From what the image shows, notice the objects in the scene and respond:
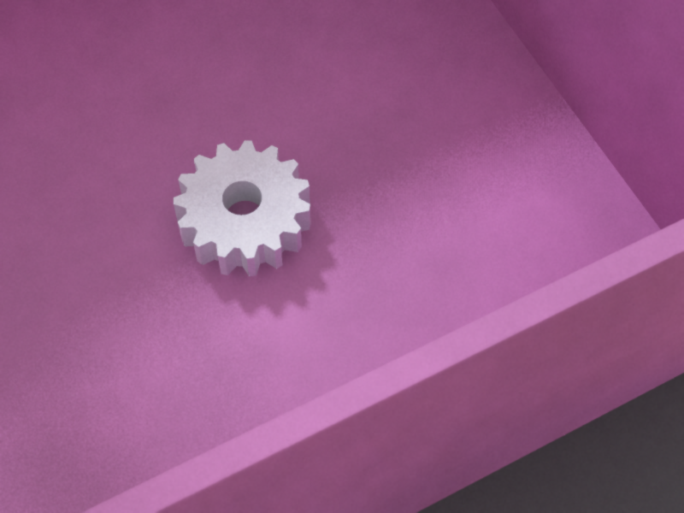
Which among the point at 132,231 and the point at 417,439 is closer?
the point at 417,439

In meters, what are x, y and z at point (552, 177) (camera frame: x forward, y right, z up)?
(0.423, 0.076, 0.028)

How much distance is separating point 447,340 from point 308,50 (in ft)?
0.691

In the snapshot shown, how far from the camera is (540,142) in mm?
430

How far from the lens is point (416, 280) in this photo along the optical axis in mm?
403

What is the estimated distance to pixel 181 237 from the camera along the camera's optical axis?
0.406 m

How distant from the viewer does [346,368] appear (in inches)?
15.27

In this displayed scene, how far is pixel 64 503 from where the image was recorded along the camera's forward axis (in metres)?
0.366

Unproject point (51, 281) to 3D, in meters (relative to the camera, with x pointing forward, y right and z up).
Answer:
(0.402, -0.099, -0.009)

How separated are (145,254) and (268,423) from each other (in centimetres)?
16.4

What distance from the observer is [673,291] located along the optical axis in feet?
0.988

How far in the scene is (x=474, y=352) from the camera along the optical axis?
0.264 meters

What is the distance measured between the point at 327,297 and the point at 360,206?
0.038 meters

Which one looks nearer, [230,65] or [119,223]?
[119,223]

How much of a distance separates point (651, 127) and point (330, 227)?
11.4 centimetres

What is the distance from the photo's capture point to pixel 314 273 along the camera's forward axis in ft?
1.325
